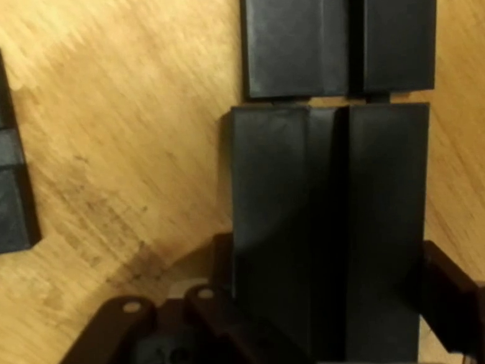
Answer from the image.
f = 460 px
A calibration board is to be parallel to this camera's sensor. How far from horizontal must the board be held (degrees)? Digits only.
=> 11
